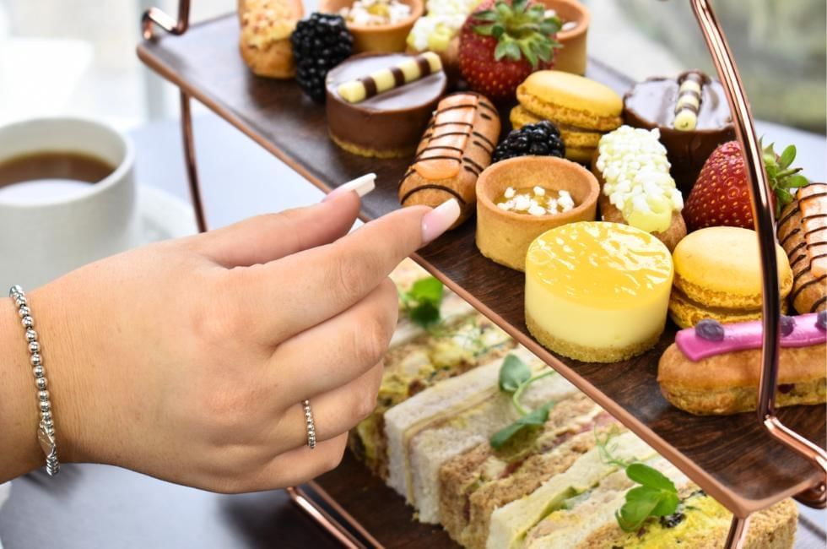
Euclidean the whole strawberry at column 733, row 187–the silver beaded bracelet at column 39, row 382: 226 millimeters
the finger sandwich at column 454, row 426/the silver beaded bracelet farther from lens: the finger sandwich
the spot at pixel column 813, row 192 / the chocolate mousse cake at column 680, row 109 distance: 64 millimeters
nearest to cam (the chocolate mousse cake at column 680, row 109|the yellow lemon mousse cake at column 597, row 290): the yellow lemon mousse cake
